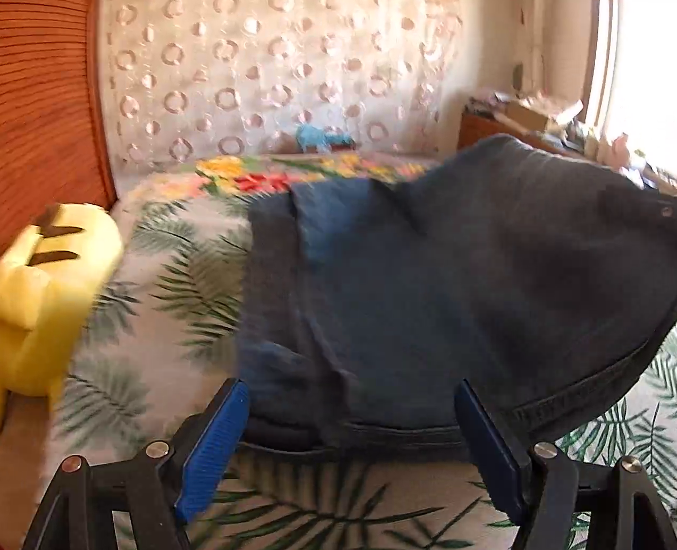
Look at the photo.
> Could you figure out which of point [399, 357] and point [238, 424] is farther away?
point [399, 357]
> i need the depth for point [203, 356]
roughly 19.6 cm
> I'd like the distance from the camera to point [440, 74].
roughly 175.4 cm
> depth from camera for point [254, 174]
roughly 115.9 cm
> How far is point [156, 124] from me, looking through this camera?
roughly 160.7 cm
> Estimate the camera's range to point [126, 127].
roughly 154.8 cm
